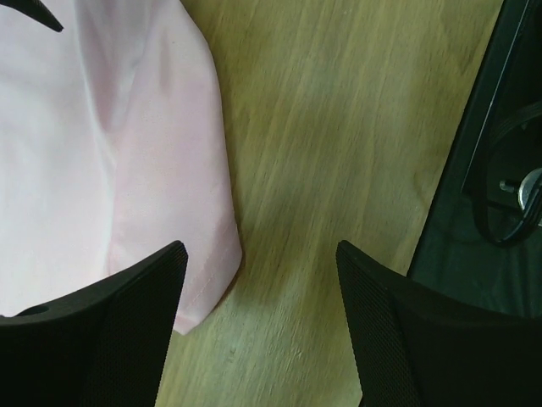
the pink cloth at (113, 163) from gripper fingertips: 0.11 metres
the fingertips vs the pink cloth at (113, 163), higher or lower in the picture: lower
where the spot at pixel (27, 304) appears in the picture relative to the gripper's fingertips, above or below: below
